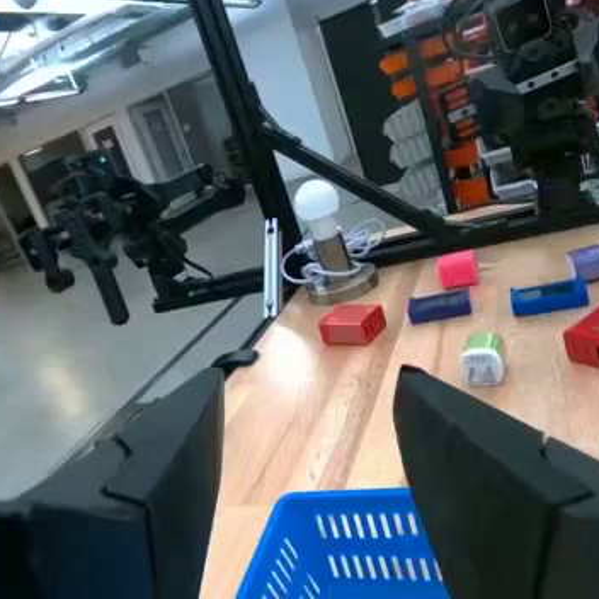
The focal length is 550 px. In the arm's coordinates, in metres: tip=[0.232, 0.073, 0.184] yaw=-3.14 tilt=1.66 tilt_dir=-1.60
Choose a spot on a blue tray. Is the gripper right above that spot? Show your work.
Blue tray: pixel (344, 548)
Going straight down, the gripper lands: below the picture
Gap right in the picture ~ -0.018 m
Gap up in the picture ~ 0.143 m
Picture right, in the arm's axes = (cos(yaw), sin(yaw)) = (cos(-3.14), sin(-3.14)) = (-1.000, -0.002)
Picture up, in the arm's axes = (-sin(yaw), cos(yaw)) = (0.002, -1.000)
Move = gap right * picture right + gap up * picture up = -0.018 * (-1.000, -0.002) + 0.143 * (0.002, -1.000) = (0.018, -0.143) m
Goal = tip + move = (0.232, 0.073) + (0.018, -0.143) = (0.250, -0.070) m
Length of the move = sqrt(0.018**2 + (-0.143)**2) = 0.144 m
Lined up (within 0.02 m)? 0.144 >= 0.02, so no
